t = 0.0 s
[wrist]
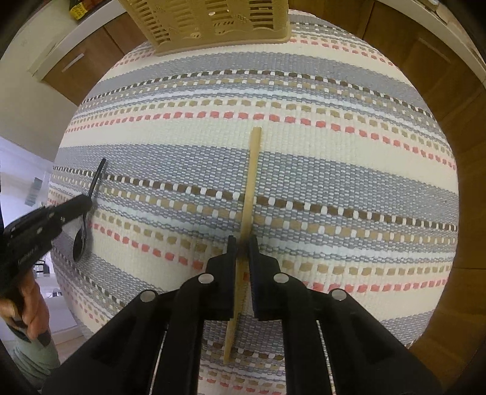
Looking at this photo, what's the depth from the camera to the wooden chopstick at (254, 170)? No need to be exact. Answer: I'd say 0.14 m.
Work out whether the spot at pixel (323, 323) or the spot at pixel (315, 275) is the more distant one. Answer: The spot at pixel (315, 275) is more distant.
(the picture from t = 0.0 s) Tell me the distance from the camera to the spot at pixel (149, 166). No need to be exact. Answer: I'd estimate 0.16 m.
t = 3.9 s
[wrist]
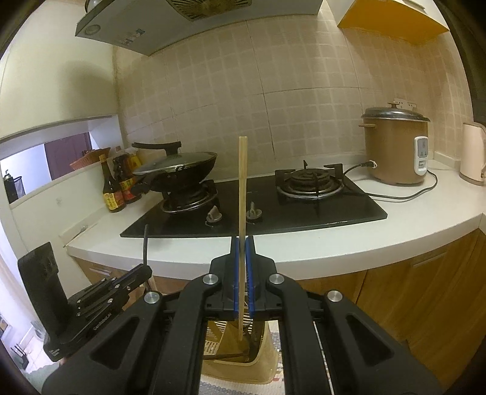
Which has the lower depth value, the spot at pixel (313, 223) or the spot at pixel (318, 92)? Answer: I'd say the spot at pixel (313, 223).
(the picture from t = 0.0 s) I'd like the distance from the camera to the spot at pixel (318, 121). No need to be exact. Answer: I'd estimate 0.14 m.
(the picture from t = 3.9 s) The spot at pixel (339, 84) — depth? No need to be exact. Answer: I'd estimate 0.64 m.
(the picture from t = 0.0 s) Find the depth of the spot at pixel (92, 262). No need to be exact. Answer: Somewhere near 0.15 m.
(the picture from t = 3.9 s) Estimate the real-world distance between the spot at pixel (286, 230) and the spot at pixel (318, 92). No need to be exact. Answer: Around 0.65 m.
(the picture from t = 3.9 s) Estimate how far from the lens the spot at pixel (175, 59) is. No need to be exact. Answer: That's 0.70 m.
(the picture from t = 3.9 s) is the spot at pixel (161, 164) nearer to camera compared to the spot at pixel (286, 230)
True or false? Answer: False
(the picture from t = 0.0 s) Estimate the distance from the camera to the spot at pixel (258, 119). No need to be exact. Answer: 0.15 m, roughly.
